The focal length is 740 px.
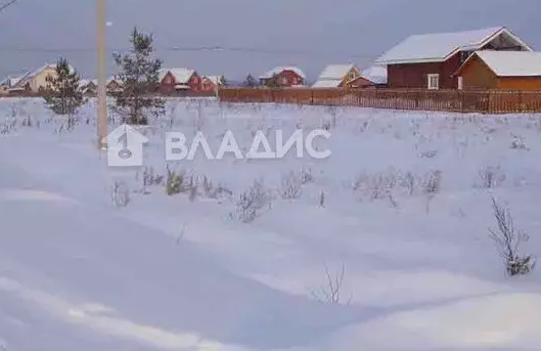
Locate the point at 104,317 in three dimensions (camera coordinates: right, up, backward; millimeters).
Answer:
(-1310, -1123, -5823)

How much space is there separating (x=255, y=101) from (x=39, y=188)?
45.2 meters

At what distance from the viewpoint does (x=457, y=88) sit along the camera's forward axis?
5050 centimetres

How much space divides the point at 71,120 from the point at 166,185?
17.9m

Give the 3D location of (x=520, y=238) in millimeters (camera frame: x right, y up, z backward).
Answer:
(2775, -701, -8535)

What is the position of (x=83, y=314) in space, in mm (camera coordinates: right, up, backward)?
(-1503, -1116, -5903)

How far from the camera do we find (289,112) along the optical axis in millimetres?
39885

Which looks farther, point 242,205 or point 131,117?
point 131,117

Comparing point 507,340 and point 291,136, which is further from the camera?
point 291,136

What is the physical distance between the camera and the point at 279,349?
5.18 m

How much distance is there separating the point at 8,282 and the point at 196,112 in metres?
32.2

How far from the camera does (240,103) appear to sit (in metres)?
53.3

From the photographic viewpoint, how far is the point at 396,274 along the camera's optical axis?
23.2ft

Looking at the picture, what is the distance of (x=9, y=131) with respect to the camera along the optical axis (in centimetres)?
2548

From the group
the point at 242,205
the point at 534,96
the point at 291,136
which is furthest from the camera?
the point at 534,96

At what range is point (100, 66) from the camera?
17.8m

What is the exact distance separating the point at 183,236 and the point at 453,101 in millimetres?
35111

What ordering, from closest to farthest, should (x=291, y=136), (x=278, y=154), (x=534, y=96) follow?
1. (x=278, y=154)
2. (x=291, y=136)
3. (x=534, y=96)

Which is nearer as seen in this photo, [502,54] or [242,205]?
[242,205]

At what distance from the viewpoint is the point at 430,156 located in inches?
681

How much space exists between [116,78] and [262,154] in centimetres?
970

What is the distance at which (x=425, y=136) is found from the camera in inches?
905

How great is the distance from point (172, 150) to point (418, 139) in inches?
308
